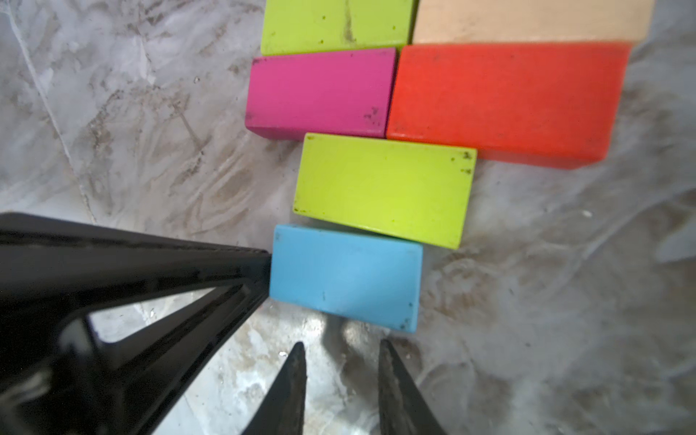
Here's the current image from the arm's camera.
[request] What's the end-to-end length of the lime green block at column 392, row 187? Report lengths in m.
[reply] roughly 0.059 m
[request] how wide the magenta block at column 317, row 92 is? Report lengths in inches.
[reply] roughly 1.1 in
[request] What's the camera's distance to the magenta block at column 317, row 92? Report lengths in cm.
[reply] roughly 9.1 cm
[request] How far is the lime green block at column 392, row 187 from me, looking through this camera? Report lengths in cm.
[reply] roughly 8.2 cm
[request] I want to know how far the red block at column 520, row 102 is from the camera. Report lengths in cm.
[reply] roughly 7.0 cm
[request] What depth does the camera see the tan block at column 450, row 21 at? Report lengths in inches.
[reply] roughly 3.0 in
